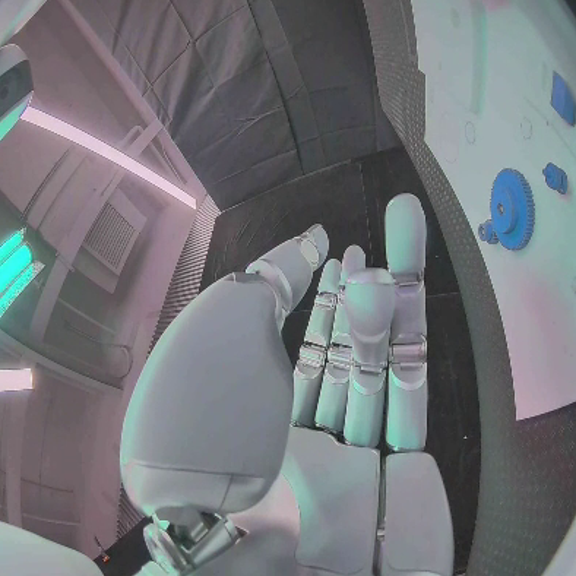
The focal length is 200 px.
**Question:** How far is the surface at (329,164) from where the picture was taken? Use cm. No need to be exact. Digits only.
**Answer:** 113

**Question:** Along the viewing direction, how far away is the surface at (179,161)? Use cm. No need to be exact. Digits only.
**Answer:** 210

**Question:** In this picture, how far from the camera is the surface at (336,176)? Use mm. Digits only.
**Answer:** 1079

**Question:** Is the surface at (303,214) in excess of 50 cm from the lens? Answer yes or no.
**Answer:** Yes.

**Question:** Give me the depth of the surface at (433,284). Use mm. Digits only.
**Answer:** 696

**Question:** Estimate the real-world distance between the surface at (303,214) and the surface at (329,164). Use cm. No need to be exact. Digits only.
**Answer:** 34

